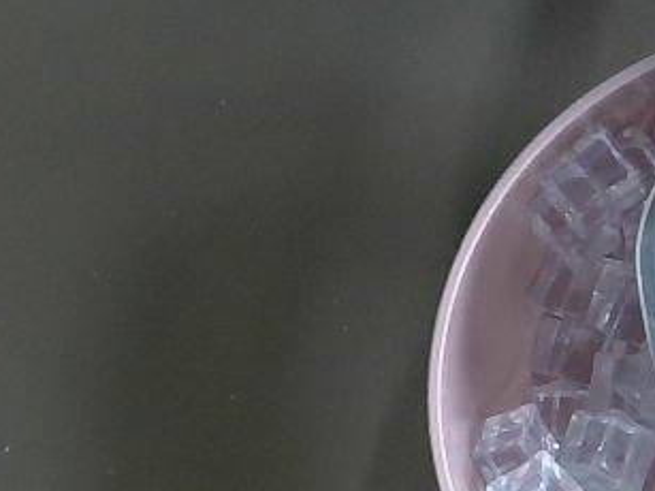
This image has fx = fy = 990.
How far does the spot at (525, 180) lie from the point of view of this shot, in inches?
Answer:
Approx. 11.0 inches.
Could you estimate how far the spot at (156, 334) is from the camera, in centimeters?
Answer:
Approx. 37.1 centimeters.
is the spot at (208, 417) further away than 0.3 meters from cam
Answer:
Yes.
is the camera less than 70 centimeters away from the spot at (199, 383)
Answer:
Yes.
